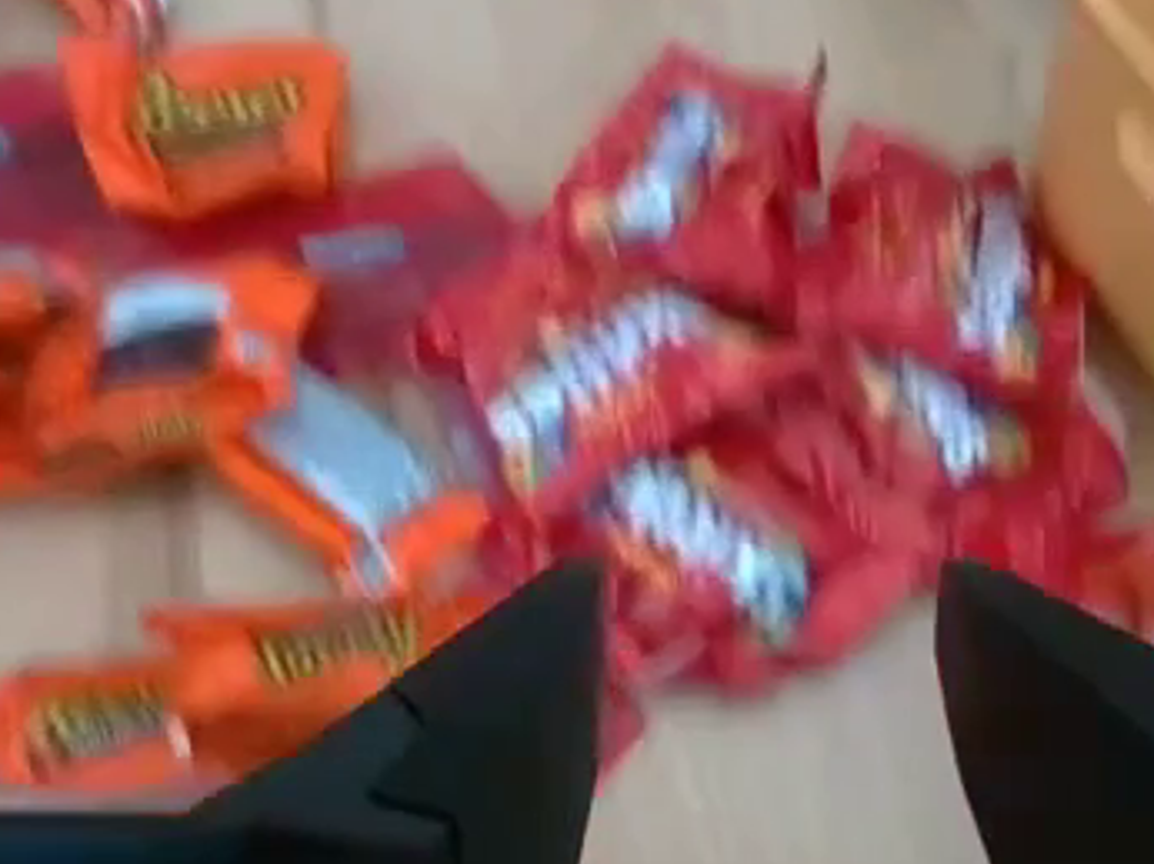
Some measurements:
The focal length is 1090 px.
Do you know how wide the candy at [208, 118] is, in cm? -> 6.1 centimeters.
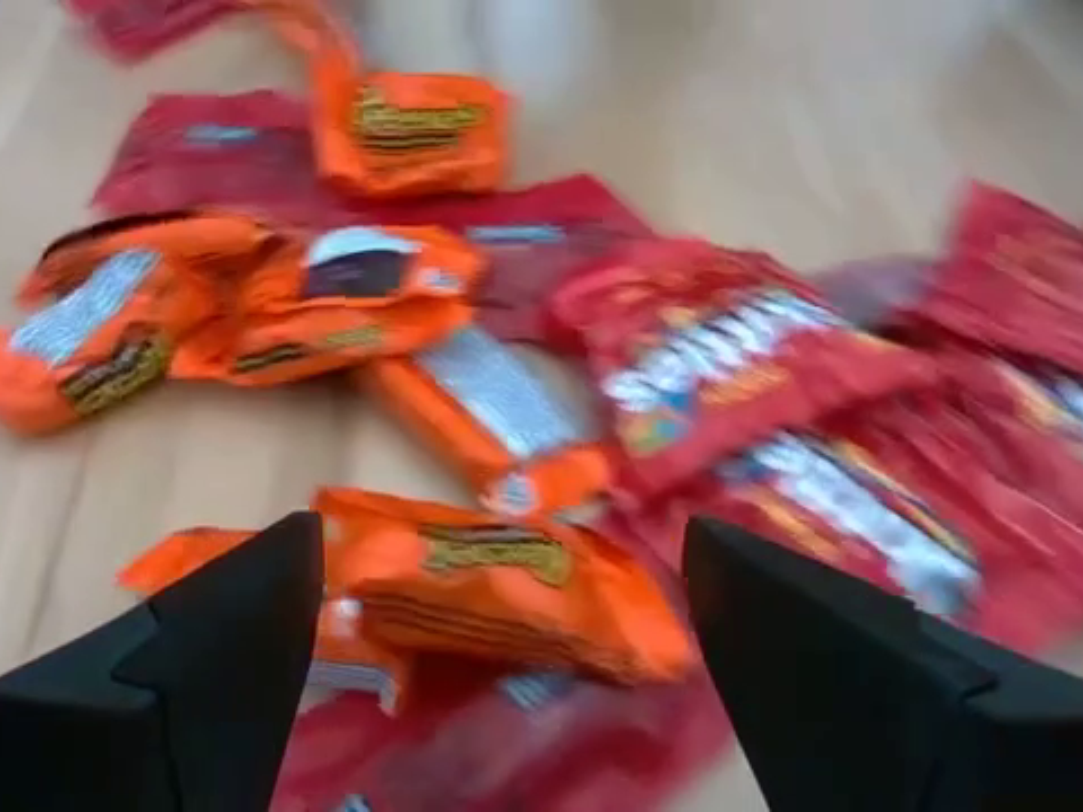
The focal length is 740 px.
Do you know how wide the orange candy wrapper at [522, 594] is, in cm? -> 2.6 centimeters.
